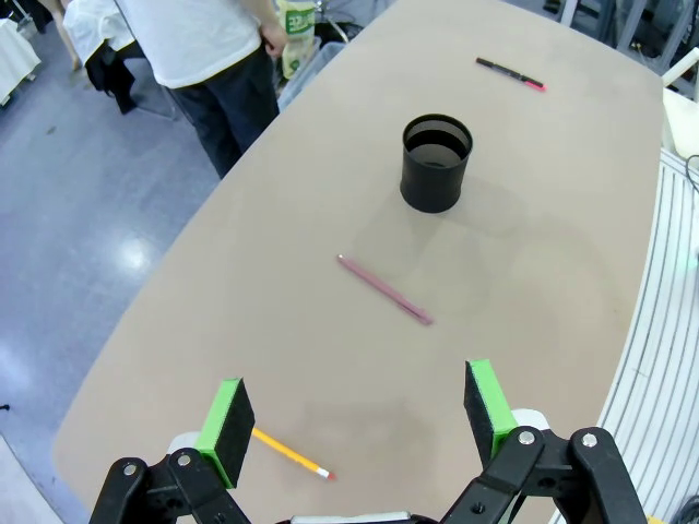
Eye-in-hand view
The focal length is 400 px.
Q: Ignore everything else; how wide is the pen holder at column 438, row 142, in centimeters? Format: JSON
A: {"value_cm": 7.2}
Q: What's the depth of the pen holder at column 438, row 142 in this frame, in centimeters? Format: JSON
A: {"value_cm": 48.2}
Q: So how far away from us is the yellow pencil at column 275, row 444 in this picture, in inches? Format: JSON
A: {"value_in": 16.1}
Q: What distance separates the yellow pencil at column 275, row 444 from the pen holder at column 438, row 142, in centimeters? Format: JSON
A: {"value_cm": 41.5}
